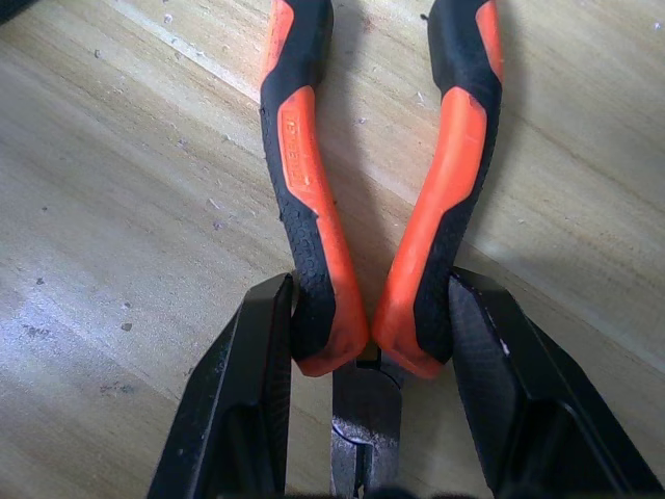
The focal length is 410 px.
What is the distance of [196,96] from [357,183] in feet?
0.168

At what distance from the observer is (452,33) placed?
3.78 inches

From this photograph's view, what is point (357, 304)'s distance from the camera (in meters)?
0.089

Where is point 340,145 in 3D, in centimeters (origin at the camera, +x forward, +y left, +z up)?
(11.1, -0.3, 2.8)

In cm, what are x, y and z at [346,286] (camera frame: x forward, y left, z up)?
(8.8, -0.4, -0.8)

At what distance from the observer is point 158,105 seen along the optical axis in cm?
11.4

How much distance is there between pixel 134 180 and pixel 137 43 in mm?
40

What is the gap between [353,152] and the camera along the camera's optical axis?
11.1cm

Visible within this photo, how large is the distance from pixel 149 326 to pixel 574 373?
0.325 ft

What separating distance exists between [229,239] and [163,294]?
2.3cm

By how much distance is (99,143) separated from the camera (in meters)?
0.113

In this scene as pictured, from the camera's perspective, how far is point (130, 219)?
0.368 feet

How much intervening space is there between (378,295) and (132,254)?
0.068 metres

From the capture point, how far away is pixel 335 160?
111 mm

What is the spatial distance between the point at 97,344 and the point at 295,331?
0.198 feet

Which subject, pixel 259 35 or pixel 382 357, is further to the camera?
pixel 259 35

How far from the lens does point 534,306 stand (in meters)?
0.107

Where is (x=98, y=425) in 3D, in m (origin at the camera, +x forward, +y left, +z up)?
(0.108, 0.062, -0.047)

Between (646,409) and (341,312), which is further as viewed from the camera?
(646,409)

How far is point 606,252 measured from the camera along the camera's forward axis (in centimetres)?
10.8

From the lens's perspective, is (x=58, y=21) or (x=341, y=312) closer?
(x=341, y=312)
